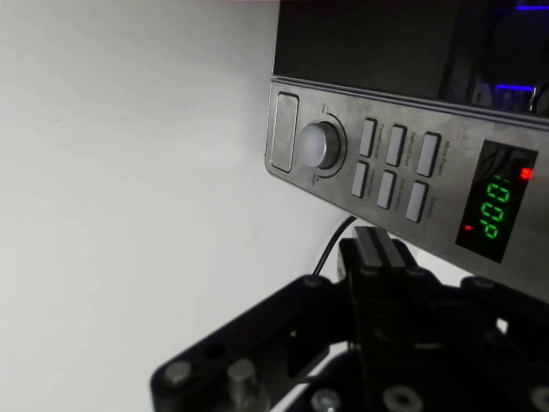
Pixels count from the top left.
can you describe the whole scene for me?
a silver appliance with a dark glossy front sits at an angle against a plain, pale background. its control panel has a knob, some buttons and a lit readout. black gripper parts reach in from the bottom, and a dark cable runs behind them.
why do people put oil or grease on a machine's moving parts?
it cuts down friction so the parts move smoothly and wear out more slowly.
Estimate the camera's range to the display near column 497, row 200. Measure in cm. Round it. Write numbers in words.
Eighteen centimetres.
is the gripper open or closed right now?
it looks closed, with its fingers pressed together.
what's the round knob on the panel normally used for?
turning to adjust a setting
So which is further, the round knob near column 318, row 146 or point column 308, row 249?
Point column 308, row 249.
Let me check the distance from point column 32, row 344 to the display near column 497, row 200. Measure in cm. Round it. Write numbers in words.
Thirty-two centimetres.
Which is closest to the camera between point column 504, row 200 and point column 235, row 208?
Point column 504, row 200.
